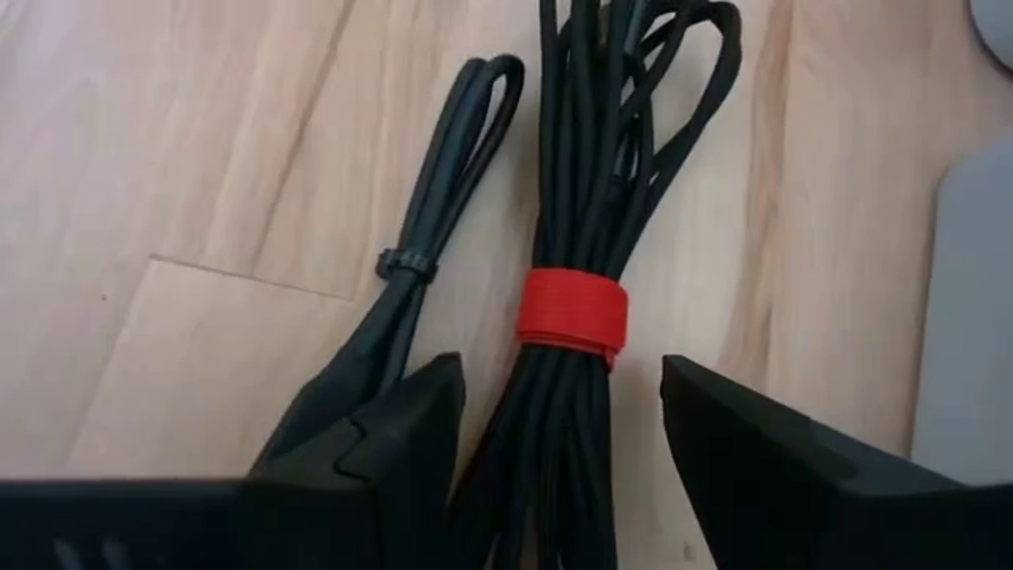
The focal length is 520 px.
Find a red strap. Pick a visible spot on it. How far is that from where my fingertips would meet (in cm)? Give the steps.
Where the fingertips would meet: at (559, 373), depth: about 10.9 cm
Red strap: at (573, 314), depth: about 9.6 cm
Forward = object depth - fingertip depth = 9.6 - 10.9 = -1.3 cm
Right of the fingertips: about 0.1 cm
Down from the fingertips: about -1.3 cm
Total distance = sqrt(forward^2 + right^2 + down^2) = sqrt((-1.3)^2 + 0.1^2 + (-1.3)^2) = 1.8 cm
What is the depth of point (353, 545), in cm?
5.4
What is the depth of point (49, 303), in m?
0.095
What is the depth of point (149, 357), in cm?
9.6
